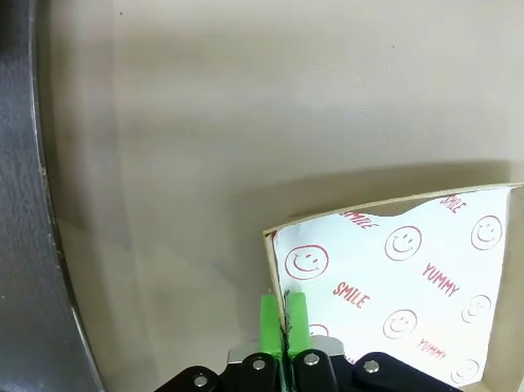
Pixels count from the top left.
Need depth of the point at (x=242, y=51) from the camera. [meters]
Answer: Depth: 0.136 m.
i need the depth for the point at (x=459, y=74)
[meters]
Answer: It's about 0.140 m away.
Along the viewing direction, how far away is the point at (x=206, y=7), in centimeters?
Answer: Approximately 13.0 cm.
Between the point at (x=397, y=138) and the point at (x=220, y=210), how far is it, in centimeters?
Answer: Just about 7.8 cm.
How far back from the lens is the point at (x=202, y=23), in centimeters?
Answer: Depth: 13.2 cm.
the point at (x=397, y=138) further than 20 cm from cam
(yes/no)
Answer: No.
